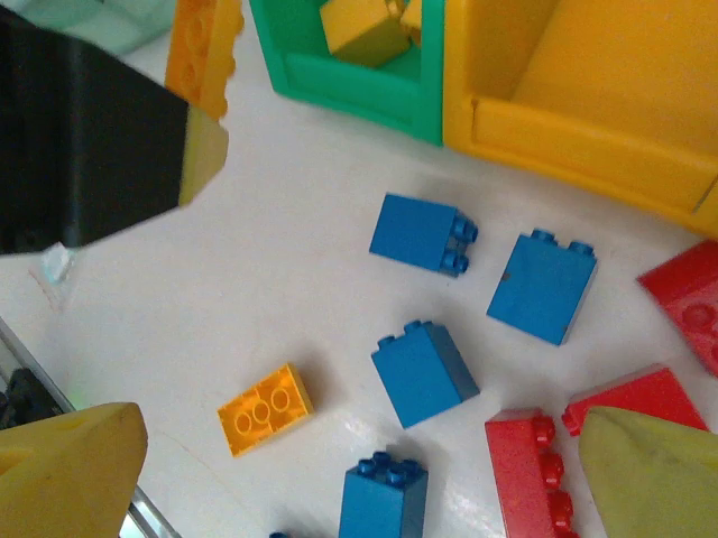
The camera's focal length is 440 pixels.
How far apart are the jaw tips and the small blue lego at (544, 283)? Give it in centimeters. 11.8 cm
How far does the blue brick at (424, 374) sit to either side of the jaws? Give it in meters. right 0.029 m
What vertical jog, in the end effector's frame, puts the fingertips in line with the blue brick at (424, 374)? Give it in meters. down 0.061 m
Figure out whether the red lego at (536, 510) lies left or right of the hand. right
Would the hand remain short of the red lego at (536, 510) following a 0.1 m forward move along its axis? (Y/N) N
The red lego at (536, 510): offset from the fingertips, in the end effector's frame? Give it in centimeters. right 6.9 cm, down 9.0 cm and forward 4.2 cm
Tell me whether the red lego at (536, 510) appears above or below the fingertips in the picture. below
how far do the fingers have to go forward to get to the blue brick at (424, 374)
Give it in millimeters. 89 mm
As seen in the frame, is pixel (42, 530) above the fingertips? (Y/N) N
